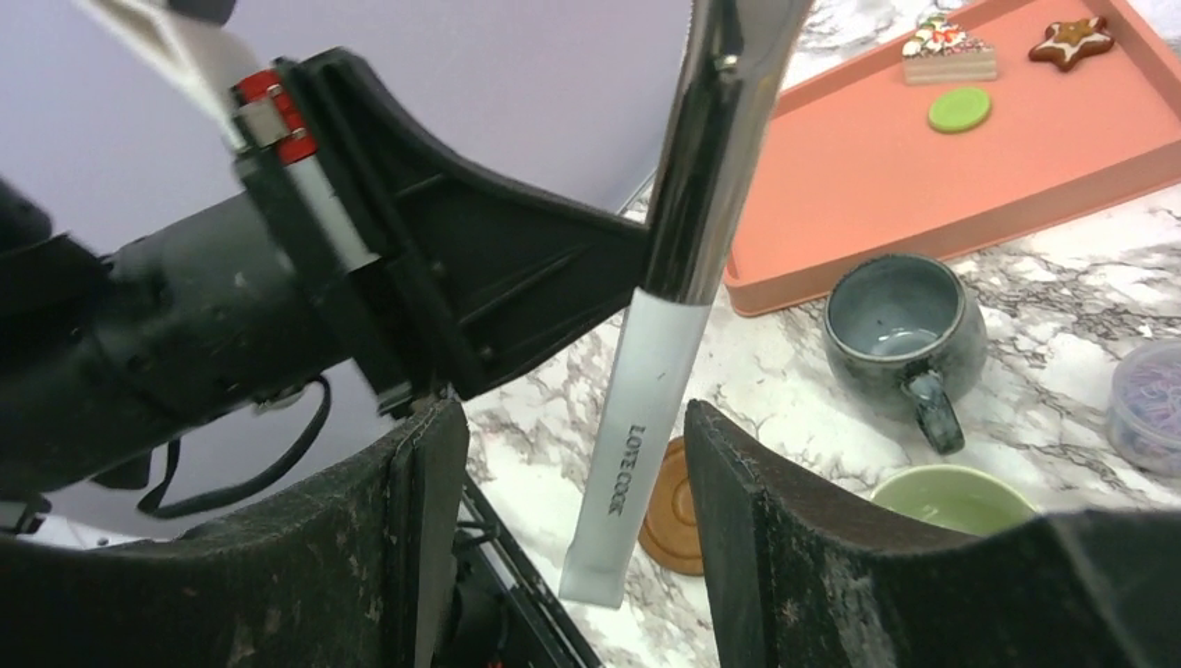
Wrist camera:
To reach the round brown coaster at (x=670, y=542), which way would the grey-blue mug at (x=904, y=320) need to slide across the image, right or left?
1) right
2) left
2
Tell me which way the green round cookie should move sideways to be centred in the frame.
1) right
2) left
2
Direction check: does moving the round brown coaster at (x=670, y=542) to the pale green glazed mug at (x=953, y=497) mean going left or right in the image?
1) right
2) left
1
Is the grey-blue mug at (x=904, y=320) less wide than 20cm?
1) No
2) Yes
2
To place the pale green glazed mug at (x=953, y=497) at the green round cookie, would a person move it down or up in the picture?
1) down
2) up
2
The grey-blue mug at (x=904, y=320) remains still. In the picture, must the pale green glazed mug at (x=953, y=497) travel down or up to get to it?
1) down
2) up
2
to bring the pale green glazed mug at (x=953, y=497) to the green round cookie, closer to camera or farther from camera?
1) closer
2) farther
2
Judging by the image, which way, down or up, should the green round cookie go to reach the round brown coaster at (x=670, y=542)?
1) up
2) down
2
